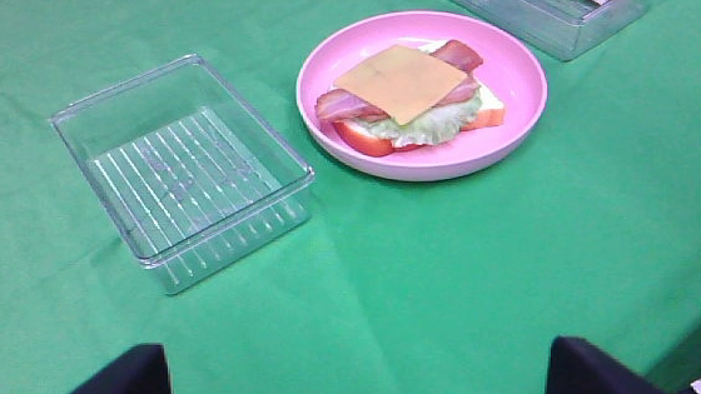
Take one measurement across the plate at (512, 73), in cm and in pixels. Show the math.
Real size ≈ 20.6 cm
Edge pixels: (297, 96), (546, 96)
Size in pixels = 546 - 297 = 249 px
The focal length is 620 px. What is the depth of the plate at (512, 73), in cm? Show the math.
Distance = focal length · real size / size in pixels = 620 · 20.6 / 249 = 51.3 cm
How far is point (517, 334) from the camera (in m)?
0.400
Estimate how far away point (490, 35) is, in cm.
56.8
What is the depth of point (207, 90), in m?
0.544
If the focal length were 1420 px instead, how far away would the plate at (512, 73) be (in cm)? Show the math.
Distance = focal length · real size / size in pixels = 1420 · 20.6 / 249 = 117.5 cm
